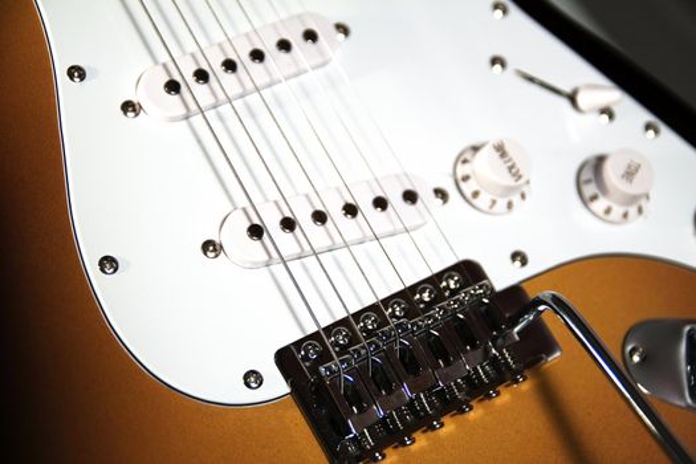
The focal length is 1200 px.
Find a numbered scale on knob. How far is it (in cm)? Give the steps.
Position in the image: (493, 175)
Edge pixels: (455, 175), (528, 176)
Span in the image = sqrt((528 - 455)^2 + (176 - 175)^2) = 73 px
True span: about 2.4 cm
Depth = focal length * true span / span in the image = 1200 * 2.4 / 73 = 39.5 cm
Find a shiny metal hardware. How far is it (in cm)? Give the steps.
Position in the image: (663, 359)
Edge pixels: (647, 321), (692, 410)
Span in the image = sqrt((692 - 647)^2 + (410 - 321)^2) = 100 px
True span: about 3.2 cm
Depth = focal length * true span / span in the image = 1200 * 3.2 / 100 = 38.4 cm
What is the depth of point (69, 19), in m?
0.384
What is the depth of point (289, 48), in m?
0.395
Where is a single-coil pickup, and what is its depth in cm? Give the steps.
Position in the image: (326, 219)
Edge pixels: (223, 243), (432, 195)
Span in the image = sqrt((432 - 223)^2 + (243 - 195)^2) = 214 px
True span: about 6.7 cm
Depth = focal length * true span / span in the image = 1200 * 6.7 / 214 = 37.6 cm
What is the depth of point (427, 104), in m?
0.405
